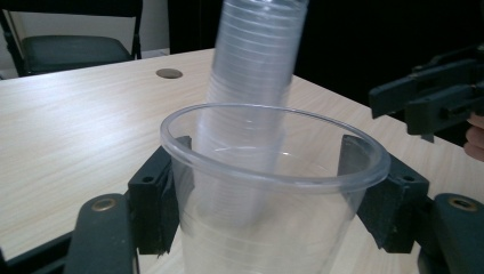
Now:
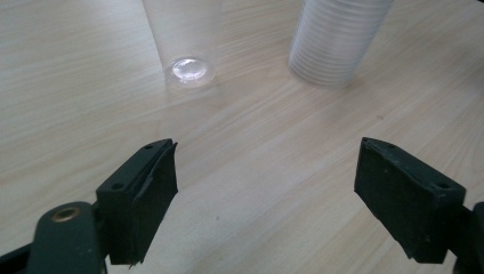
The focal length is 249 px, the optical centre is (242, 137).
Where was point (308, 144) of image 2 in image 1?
out of view
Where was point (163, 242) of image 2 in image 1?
out of view
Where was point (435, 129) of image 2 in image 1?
[349, 262]
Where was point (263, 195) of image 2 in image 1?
out of view
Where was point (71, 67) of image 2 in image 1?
out of view
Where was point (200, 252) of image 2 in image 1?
out of view
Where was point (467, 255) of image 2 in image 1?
on the gripper
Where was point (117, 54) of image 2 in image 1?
out of view
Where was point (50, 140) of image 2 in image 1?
out of view
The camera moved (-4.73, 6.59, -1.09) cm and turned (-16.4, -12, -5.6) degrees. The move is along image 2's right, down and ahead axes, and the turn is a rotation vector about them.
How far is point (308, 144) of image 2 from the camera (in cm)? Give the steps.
In image 1: out of view, so can't triangulate
Depth by eye ≈ 20.4 cm
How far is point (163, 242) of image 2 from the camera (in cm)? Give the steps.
In image 1: out of view, so can't triangulate
Depth by eye ≈ 15.0 cm
